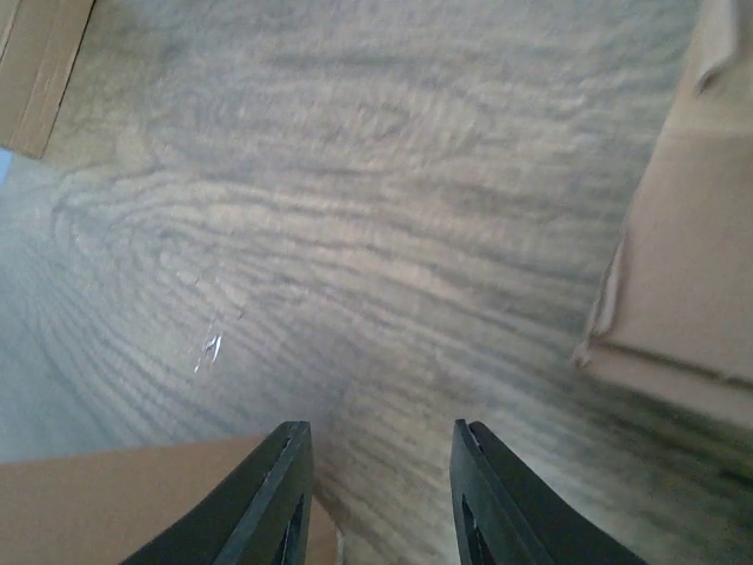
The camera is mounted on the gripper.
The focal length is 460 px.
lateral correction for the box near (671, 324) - Right.
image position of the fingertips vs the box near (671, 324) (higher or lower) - Lower.
